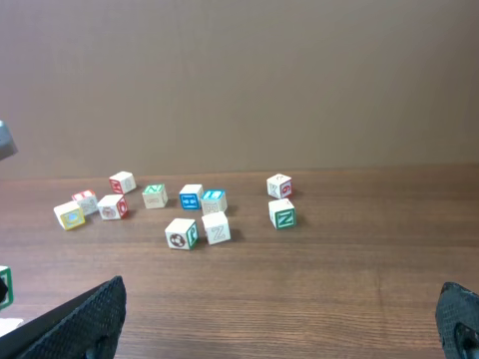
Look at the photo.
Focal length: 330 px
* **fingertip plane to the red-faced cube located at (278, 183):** 15.7 inches
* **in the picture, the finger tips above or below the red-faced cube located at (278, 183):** below
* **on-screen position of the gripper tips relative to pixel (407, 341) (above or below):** above
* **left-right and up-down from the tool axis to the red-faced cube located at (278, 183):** left by 0.3 inches, then down by 6.0 inches
